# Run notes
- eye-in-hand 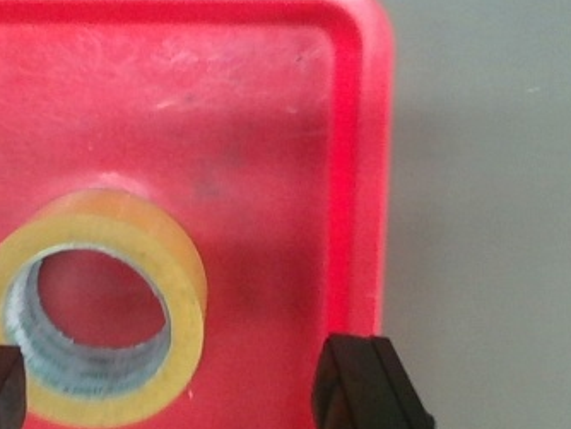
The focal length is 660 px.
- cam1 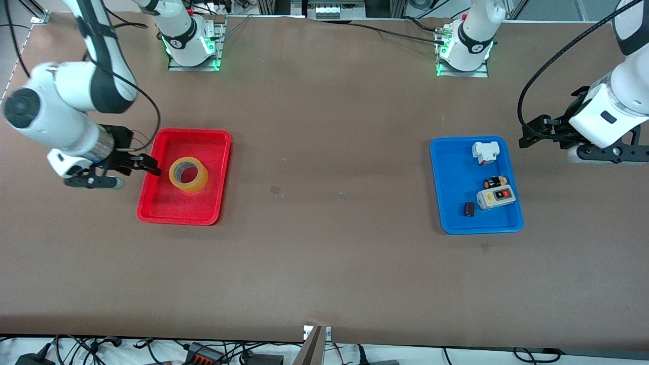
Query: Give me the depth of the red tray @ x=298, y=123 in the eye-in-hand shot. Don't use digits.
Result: Thirteen inches
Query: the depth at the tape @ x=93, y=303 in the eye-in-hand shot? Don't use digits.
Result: Fourteen inches
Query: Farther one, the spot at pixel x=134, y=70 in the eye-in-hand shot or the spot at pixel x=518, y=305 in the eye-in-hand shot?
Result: The spot at pixel x=518, y=305 in the eye-in-hand shot
